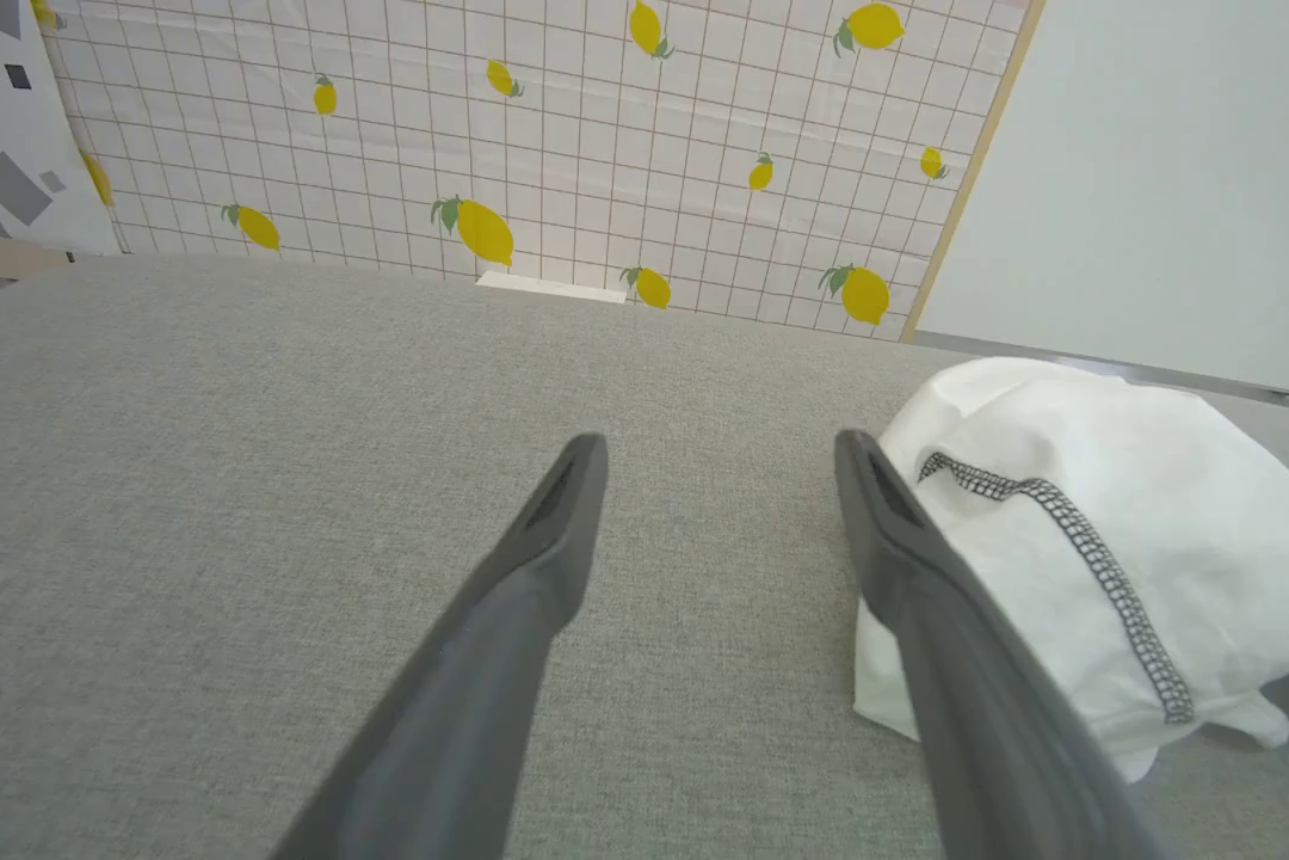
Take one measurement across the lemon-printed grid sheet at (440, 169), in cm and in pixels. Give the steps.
Actual size: about 124.6 cm
Endpoints: (103, 169), (964, 169)
Size in the image = 964 - 103 = 861 px
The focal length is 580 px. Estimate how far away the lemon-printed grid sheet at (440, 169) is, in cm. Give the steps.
Distance from the camera = focal length * actual size / size in the image = 580 * 124.6 / 861 = 83.9 cm
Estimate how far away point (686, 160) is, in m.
0.817
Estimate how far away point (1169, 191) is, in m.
0.995
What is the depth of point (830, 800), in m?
0.162
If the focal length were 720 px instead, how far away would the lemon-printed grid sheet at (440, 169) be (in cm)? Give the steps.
Distance from the camera = focal length * actual size / size in the image = 720 * 124.6 / 861 = 104.2 cm
